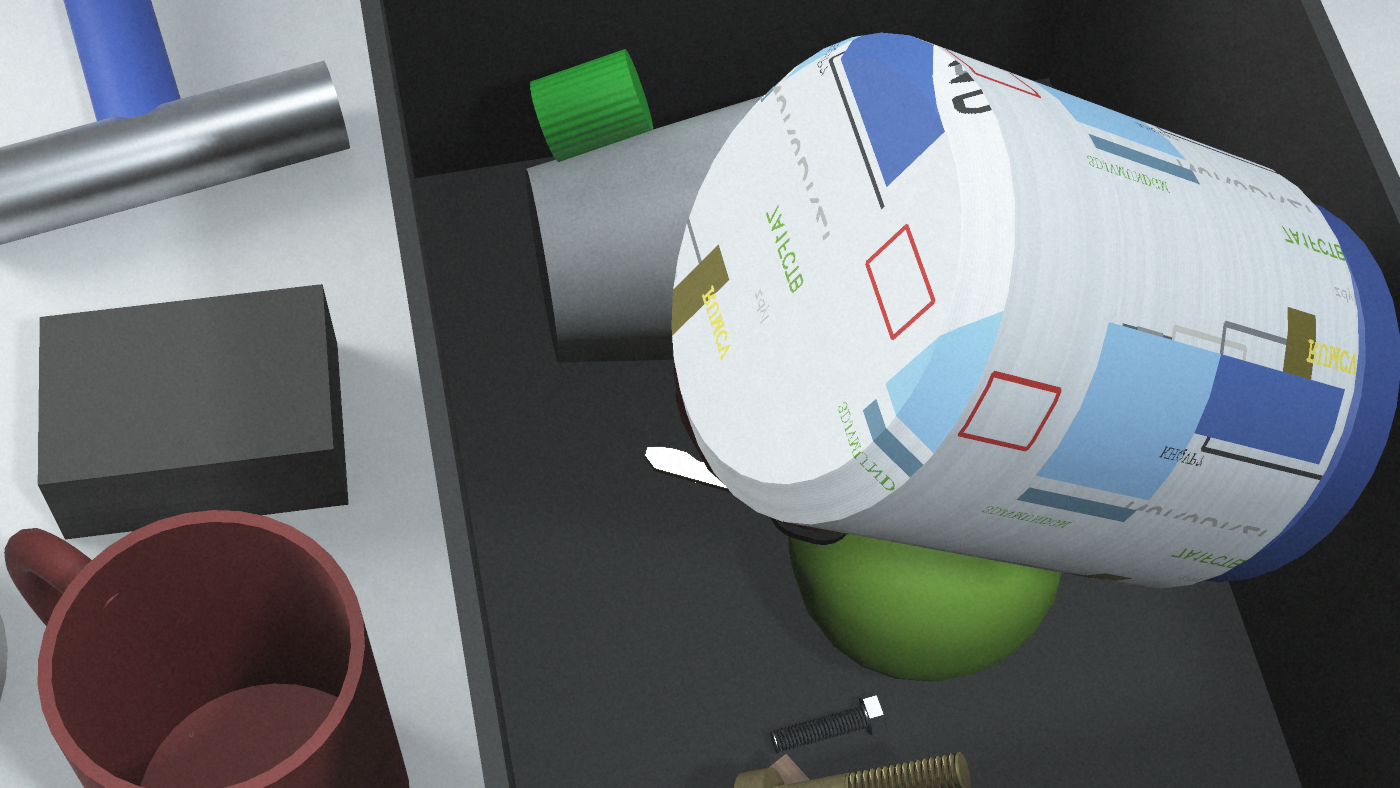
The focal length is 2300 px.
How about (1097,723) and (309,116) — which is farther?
(309,116)

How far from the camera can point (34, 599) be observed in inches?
21.84

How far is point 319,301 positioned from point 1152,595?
234mm

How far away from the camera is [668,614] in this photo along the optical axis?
599mm

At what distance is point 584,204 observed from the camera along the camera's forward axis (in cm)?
58.8

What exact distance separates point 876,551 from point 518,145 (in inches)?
7.70

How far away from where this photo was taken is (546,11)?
2.046ft

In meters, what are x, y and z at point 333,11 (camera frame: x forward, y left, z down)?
(0.711, 0.113, -0.118)

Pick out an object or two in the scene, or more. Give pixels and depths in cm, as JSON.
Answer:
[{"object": "jar", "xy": [1025, 327], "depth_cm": 36.8}, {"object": "mug", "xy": [207, 658], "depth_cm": 56.7}]

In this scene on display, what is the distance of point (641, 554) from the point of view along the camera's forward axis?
608mm

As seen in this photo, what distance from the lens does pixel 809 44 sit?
25.88 inches

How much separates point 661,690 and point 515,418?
9.1 cm

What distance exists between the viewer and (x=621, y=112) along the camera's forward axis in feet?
1.933

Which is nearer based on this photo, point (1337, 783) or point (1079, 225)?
point (1079, 225)

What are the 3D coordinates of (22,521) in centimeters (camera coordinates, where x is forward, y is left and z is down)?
(61.7, 18.1, 3.4)

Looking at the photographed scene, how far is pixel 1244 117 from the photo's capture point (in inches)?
21.04

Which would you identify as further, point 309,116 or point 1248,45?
point 309,116
